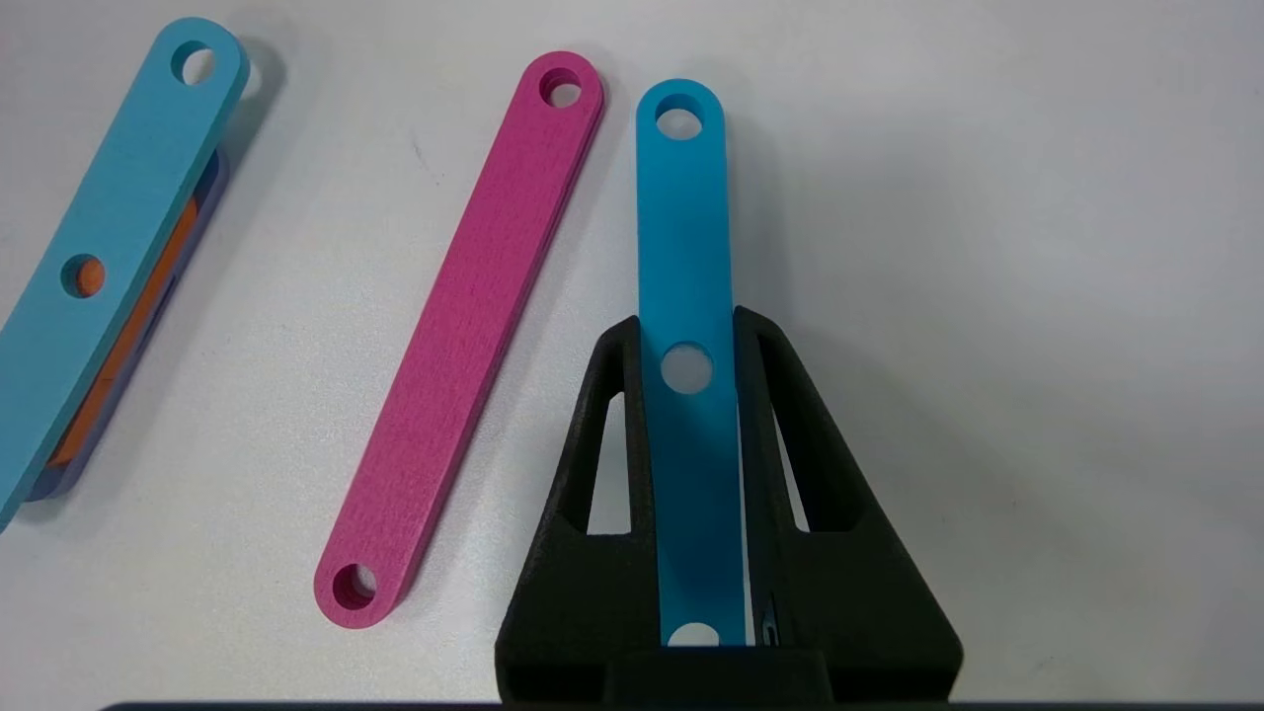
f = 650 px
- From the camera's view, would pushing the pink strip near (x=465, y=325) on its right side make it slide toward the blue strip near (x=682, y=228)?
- No.
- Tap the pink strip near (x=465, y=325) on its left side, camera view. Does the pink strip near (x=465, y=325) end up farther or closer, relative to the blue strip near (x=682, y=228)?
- Closer.
